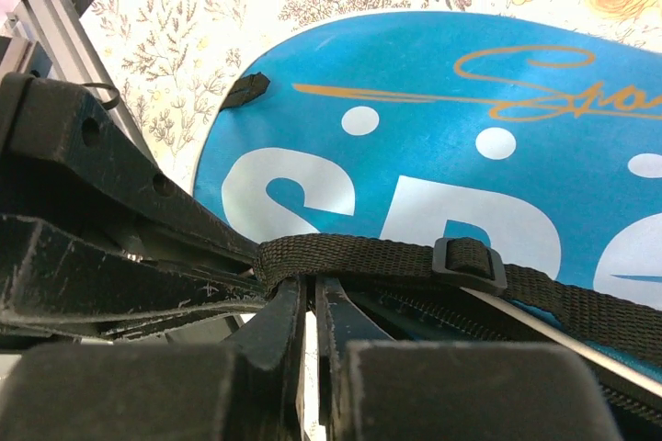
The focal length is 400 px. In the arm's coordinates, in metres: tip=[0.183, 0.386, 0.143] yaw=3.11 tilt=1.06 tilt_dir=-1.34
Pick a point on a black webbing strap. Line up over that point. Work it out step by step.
Black webbing strap: pixel (601, 319)
Going straight down, the gripper lands at: (397, 274)
Offset right in the picture ≈ 0.091 m
Offset up in the picture ≈ -0.014 m
Picture right, in the arm's axes = (cos(yaw), sin(yaw)) = (cos(3.11), sin(3.11)) = (-1.000, 0.032)
Picture up, in the arm's axes = (-sin(yaw), cos(yaw)) = (-0.032, -1.000)
Move = offset right * picture right + offset up * picture up = 0.091 * (-1.000, 0.032) + (-0.014) * (-0.032, -1.000) = (-0.091, 0.017) m
Goal = tip + move = (0.183, 0.386) + (-0.091, 0.017) = (0.092, 0.403) m
Length of the move = sqrt((-0.091)^2 + 0.017^2) = 0.093 m
Already lined up (within 0.02 m)? 0.093 >= 0.02, so no
